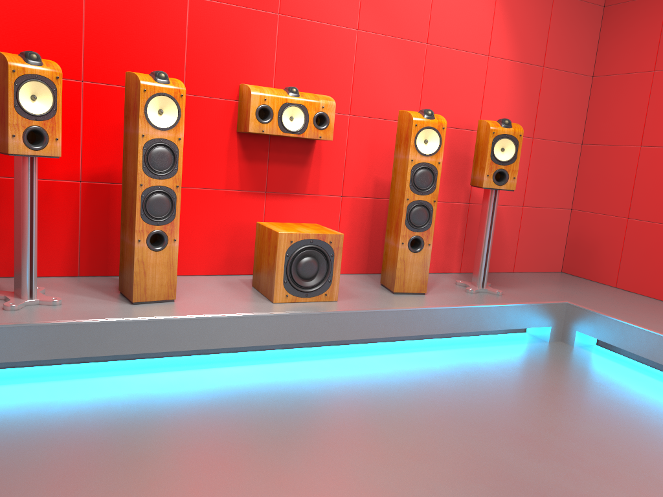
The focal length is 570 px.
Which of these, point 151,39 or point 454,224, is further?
point 454,224

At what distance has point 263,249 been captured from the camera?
118 inches

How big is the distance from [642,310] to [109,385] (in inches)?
119

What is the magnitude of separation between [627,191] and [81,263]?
140 inches

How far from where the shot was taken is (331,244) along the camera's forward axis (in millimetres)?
2936

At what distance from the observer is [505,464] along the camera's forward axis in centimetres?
201

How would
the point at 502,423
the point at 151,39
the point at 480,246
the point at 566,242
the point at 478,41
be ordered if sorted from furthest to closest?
the point at 566,242 > the point at 478,41 > the point at 480,246 > the point at 151,39 > the point at 502,423

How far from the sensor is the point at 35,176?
241 cm

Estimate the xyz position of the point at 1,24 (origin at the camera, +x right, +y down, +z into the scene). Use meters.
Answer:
(-1.54, -1.04, 2.67)

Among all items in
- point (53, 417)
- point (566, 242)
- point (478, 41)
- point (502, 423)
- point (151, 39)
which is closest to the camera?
point (53, 417)

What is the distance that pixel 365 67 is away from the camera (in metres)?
3.50

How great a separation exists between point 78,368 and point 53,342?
237 millimetres

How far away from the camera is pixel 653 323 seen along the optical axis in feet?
10.4

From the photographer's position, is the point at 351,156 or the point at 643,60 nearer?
the point at 351,156

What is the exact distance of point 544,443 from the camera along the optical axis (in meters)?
2.19

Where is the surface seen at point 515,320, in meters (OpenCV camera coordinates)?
(1.07, 0.42, 3.34)

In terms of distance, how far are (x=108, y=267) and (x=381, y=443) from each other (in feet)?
5.93

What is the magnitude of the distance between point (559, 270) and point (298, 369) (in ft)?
8.90

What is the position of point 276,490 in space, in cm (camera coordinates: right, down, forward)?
(-17, 73, 173)

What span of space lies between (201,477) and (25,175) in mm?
1471

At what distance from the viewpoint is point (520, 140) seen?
3376 mm

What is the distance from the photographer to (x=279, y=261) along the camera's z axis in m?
2.83

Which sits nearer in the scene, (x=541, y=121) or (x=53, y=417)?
(x=53, y=417)
